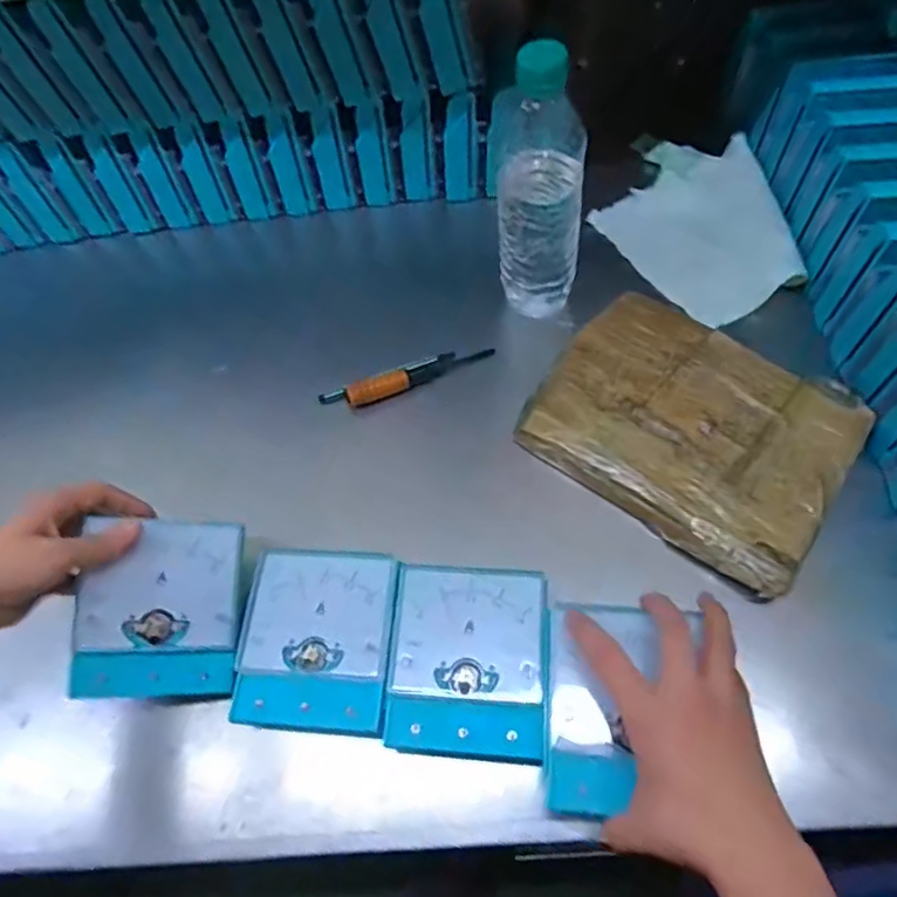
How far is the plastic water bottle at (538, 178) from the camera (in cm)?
51.4
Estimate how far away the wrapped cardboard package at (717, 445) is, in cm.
50.6
